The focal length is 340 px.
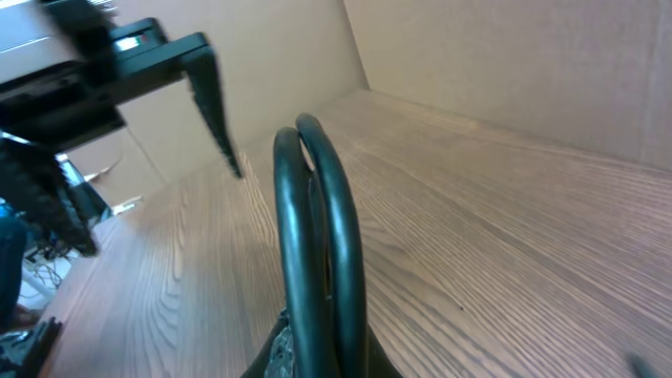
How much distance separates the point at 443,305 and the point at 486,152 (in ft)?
0.856

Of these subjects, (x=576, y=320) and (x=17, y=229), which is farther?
(x=17, y=229)

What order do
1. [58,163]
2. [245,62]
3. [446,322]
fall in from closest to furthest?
[58,163] < [446,322] < [245,62]

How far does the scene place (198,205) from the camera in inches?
28.38

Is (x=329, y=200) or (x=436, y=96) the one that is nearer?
(x=329, y=200)

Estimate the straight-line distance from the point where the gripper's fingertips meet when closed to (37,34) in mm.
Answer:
138

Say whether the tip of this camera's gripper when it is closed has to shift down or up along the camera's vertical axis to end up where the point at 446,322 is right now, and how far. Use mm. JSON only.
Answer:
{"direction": "down", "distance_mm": 83}

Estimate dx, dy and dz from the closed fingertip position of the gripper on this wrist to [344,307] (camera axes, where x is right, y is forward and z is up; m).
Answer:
(0.003, -0.025, 0.010)

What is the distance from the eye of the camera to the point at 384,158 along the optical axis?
0.586 metres

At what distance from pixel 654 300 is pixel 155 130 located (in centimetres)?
92.8

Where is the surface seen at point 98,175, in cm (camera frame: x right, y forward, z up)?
(-57.9, 83.2, 2.8)

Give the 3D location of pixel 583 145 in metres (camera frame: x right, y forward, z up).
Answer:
(0.304, 0.411, 0.051)

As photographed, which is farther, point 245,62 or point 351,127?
point 245,62

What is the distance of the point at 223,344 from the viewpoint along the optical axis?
0.371 metres

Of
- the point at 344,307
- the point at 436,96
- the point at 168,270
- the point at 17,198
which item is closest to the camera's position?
the point at 344,307

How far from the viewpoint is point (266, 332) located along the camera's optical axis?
362 millimetres

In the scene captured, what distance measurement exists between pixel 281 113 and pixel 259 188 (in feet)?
1.111

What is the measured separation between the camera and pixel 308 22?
88.0cm

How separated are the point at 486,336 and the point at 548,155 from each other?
0.265 m

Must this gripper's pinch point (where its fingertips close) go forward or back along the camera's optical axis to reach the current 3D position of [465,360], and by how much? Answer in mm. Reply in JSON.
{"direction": "forward", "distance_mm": 168}

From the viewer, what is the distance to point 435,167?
502 millimetres

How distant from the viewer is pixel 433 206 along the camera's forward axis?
0.431 metres

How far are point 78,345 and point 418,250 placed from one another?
481mm

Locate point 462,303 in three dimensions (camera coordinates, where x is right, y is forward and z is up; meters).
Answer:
(0.115, 0.304, -0.104)

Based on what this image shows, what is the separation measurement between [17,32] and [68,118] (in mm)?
104

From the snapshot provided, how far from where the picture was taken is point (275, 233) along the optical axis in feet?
1.696

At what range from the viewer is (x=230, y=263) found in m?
0.495
